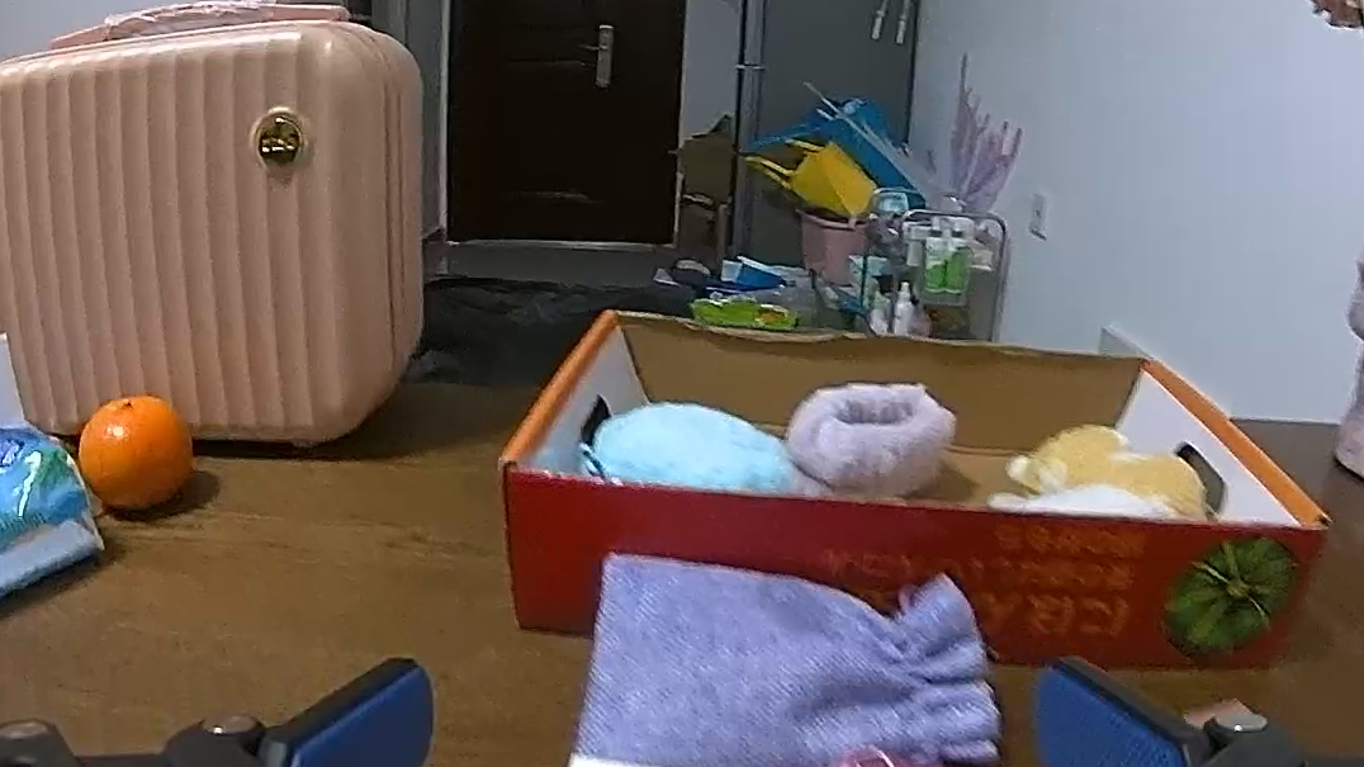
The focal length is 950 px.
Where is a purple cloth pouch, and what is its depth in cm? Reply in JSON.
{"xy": [739, 677], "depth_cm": 28.7}
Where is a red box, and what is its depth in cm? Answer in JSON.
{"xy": [1112, 592], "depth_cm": 34.2}
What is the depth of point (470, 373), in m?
1.32
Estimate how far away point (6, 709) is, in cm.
27.0
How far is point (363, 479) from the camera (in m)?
0.48
